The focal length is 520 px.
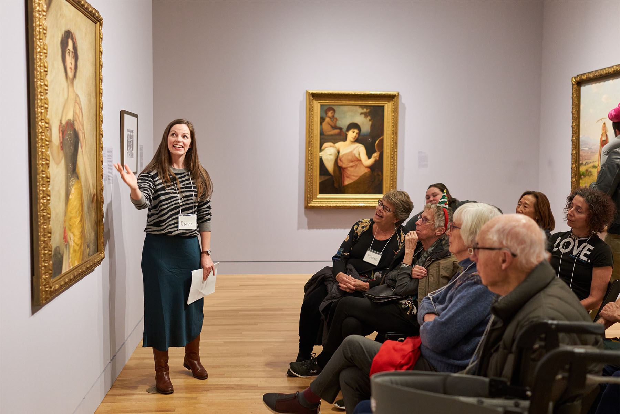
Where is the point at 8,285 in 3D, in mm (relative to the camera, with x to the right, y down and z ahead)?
(-1319, 342, 2295)

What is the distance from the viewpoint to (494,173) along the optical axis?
27.3ft

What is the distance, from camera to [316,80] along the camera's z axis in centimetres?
795

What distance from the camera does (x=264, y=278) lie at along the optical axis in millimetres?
7816

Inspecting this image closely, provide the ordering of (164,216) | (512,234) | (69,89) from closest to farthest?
(512,234), (69,89), (164,216)

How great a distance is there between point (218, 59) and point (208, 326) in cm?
415

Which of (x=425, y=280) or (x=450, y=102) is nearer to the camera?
(x=425, y=280)

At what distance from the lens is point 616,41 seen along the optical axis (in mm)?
6312

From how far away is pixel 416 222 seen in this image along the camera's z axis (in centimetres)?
361

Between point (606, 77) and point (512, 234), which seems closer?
point (512, 234)

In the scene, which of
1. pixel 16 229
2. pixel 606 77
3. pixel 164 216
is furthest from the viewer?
pixel 606 77

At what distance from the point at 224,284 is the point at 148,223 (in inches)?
141

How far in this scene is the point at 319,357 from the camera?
165 inches

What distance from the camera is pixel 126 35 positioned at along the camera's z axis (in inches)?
183

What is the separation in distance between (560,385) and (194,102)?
22.6ft

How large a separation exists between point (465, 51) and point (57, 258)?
7022mm

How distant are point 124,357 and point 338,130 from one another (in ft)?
15.5

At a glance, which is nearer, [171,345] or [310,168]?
[171,345]

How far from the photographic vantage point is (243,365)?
4426mm

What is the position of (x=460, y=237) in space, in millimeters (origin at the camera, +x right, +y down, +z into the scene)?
(817, 167, 2854)

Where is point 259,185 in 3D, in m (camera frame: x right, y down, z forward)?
(-0.77, -0.33, 8.01)

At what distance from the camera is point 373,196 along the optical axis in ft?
26.6

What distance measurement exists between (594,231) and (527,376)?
2.27 meters
